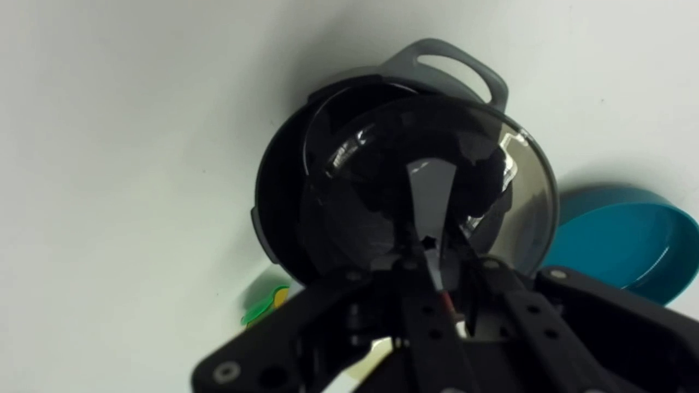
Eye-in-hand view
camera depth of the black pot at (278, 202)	194 millimeters
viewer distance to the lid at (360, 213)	174 millimeters
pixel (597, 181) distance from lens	265 millimeters
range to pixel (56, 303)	340 millimeters
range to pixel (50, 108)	250 millimeters
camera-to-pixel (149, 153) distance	264 millimeters
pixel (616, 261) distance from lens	291 millimeters
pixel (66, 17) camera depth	222 millimeters
